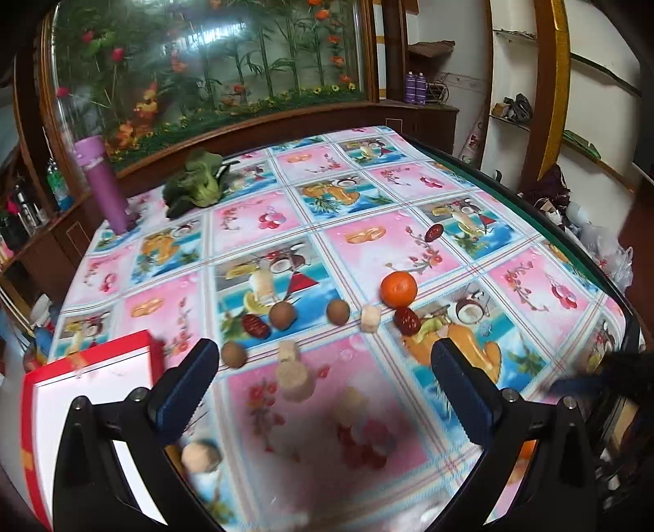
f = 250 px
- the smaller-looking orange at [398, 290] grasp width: 3.4 centimetres
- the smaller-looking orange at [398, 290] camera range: 21.3 centimetres
